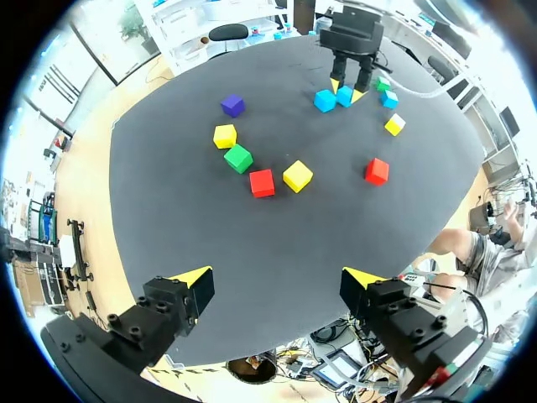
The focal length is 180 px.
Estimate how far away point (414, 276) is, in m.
0.57
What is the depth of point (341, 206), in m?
0.26
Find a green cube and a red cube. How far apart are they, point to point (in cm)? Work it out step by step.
Green cube: pixel (237, 157), depth ≈ 25.0 cm
Red cube: pixel (262, 182), depth ≈ 24.0 cm
Offset across the image ≈ 5.4 cm
Depth offset = 25.0 - 24.0 = 1.0 cm
Distance = √(offset across the image² + depth offset²) = √(5.4² + 1.0²) = 5.5 cm
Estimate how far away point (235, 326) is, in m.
0.22
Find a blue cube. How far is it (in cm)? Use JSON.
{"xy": [325, 100], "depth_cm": 27.2}
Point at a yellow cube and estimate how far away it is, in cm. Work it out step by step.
Location: (297, 175)
Edges: (289, 167), (305, 184)
Size in the image = √((305 - 289)² + (184 - 167)²) = 23 px
True size ≈ 3.3 cm
Depth = focal length · true size / size in the image = 180 · 3.3 / 23 = 25.8 cm
